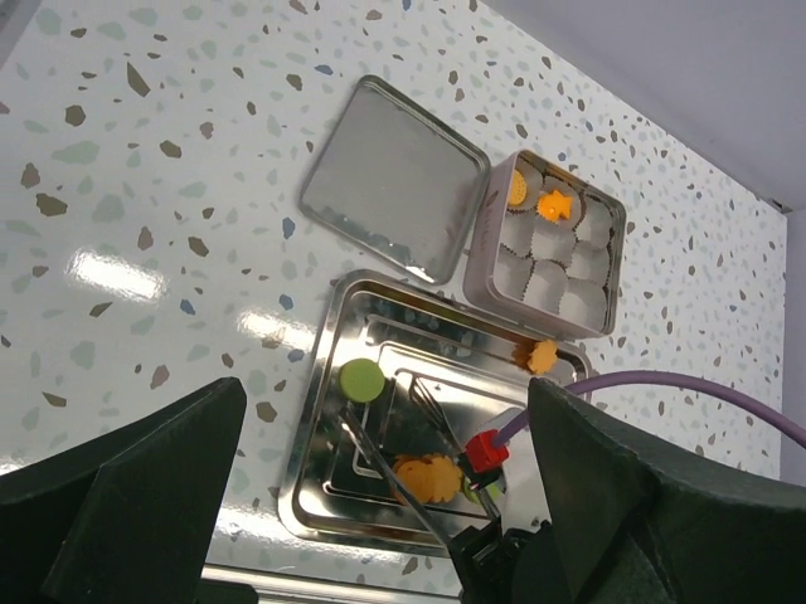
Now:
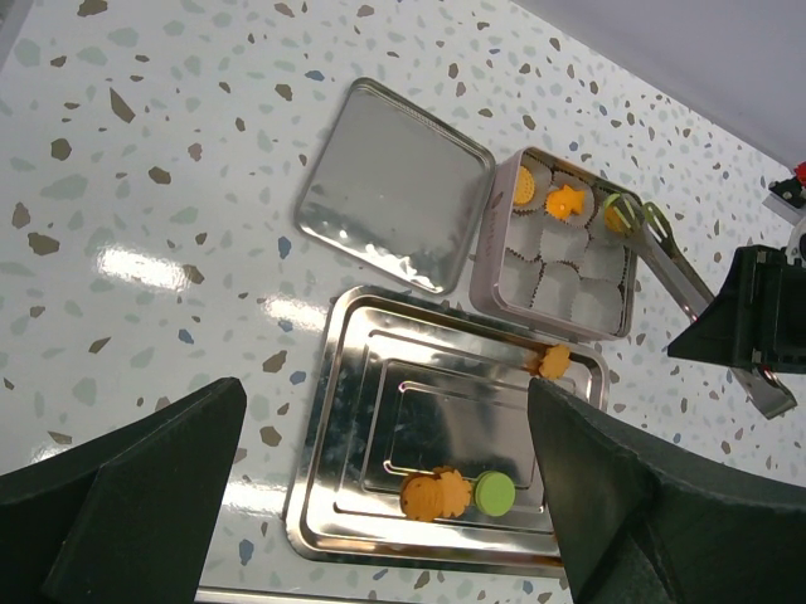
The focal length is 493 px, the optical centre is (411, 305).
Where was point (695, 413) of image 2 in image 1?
[672, 416]
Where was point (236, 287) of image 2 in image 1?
[239, 263]
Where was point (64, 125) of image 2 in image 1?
[80, 93]
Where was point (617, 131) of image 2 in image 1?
[602, 146]
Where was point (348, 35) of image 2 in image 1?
[356, 36]
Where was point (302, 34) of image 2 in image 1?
[314, 30]
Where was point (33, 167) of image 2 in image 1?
[46, 131]
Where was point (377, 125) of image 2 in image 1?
[381, 120]
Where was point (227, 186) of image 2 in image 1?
[235, 165]
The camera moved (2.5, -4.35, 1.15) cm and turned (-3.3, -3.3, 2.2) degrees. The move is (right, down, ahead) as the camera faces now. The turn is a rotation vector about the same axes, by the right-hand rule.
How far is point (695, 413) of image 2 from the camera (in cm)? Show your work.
In image 1: (672, 416)
Lens distortion: small
With the camera's turn undone = (672, 416) rotated by (3.3, 3.3, -2.2) degrees = (710, 379)
Shift in y = 379 - 413 = -34 px
Pixels from centre = 379 - 305 = 74 px
Depth = (focal length * move down - pixels from centre * move ahead) / shift = (493 * (-4.35) - 74 * 1.15) / (-34) = (-2144.55 - 85.1) / (-34) = -2229.65 / (-34) = 65.6 cm
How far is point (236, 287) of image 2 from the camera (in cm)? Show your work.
In image 1: (239, 263)
Lens distortion: small
With the camera's turn undone = (239, 263) rotated by (3.3, 3.3, -2.2) degrees = (267, 241)
Shift in y = 241 - 287 = -46 px
Pixels from centre = 241 - 305 = -64 px
Depth = (focal length * move down - pixels from centre * move ahead) / shift = (493 * (-4.35) - (-64) * 1.15) / (-46) = (-2144.55 - (-73.6)) / (-46) = -2070.95 / (-46) = 45.0 cm
